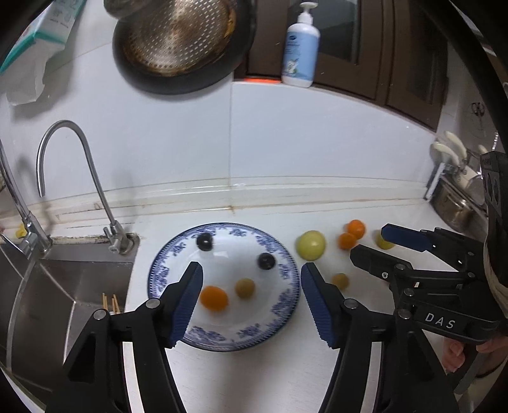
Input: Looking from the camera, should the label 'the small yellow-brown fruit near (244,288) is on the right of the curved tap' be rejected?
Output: No.
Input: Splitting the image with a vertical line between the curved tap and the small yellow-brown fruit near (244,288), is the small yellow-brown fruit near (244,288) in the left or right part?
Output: Right.
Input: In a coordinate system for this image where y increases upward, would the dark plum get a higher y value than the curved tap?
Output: No.
